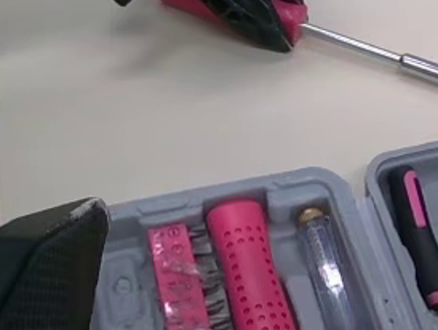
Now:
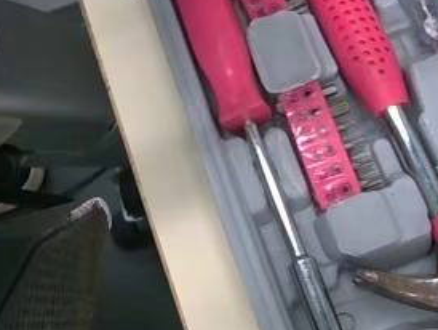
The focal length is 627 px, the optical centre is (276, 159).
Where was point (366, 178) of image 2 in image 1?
out of view
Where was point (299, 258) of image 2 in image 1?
out of view
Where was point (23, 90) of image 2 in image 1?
out of view
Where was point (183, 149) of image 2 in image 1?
out of view
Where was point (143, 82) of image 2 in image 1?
out of view
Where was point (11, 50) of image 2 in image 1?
out of view
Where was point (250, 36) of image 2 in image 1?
out of view
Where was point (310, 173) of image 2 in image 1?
out of view
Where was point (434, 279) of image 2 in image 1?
out of view
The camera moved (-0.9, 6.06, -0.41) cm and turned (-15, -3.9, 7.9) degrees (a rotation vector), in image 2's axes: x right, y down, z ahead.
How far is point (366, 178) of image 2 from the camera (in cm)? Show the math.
Match in image 1: out of view, so can't triangulate
Estimated depth ~ 22.6 cm
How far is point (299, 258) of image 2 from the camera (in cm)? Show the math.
Match in image 1: out of view, so can't triangulate
Estimated depth ~ 21.7 cm
